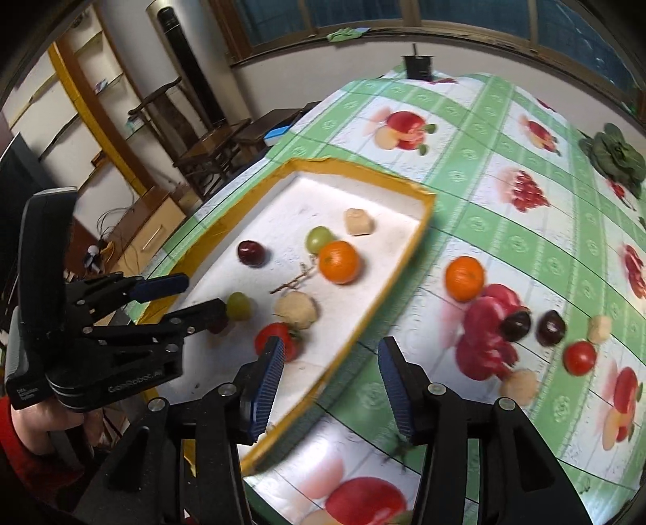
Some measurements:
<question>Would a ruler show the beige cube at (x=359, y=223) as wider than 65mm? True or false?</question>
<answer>false</answer>
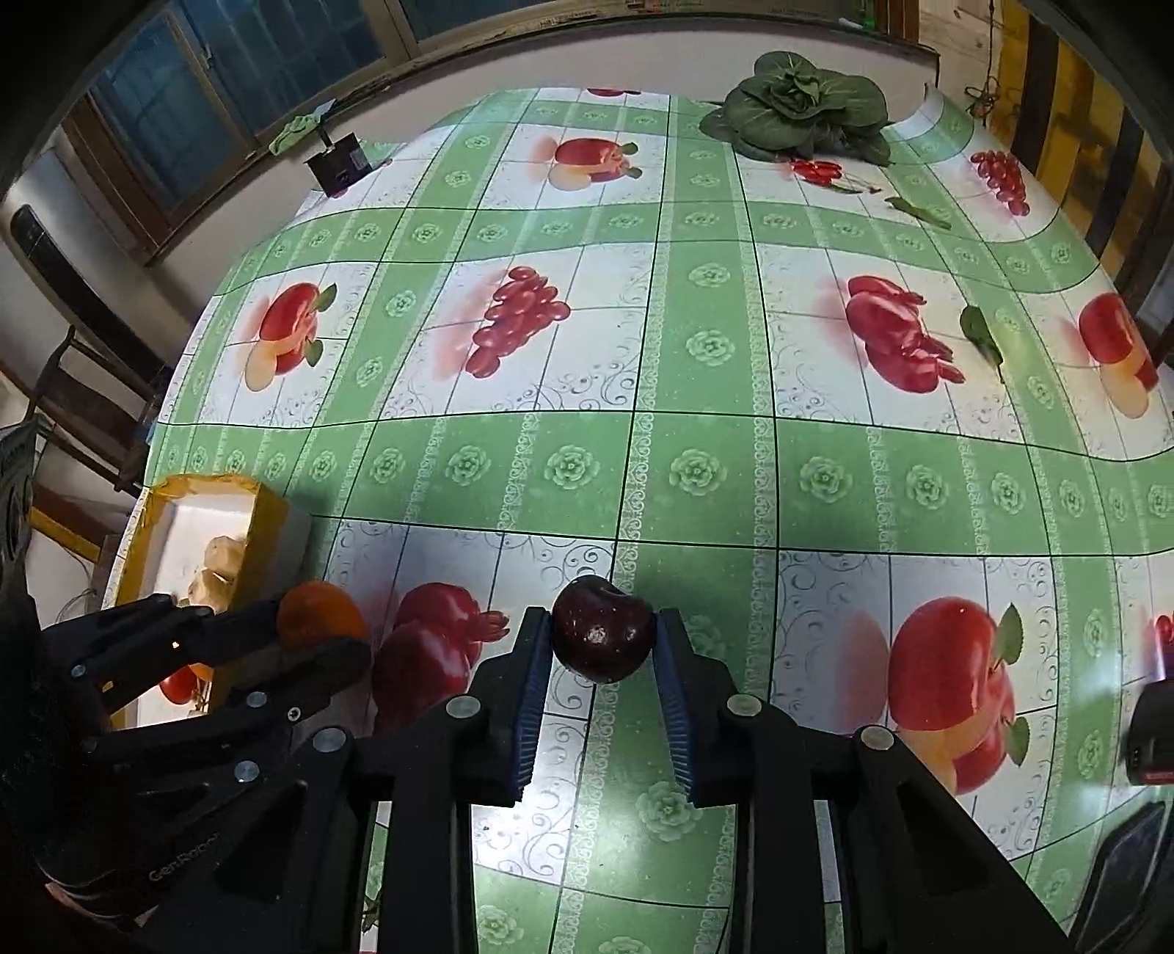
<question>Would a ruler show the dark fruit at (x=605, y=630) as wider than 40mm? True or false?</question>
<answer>false</answer>
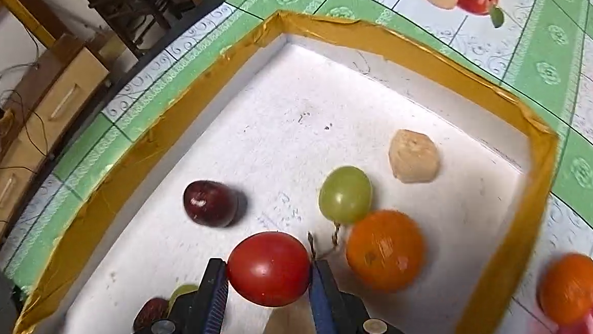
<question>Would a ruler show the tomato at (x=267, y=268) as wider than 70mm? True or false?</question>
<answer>false</answer>
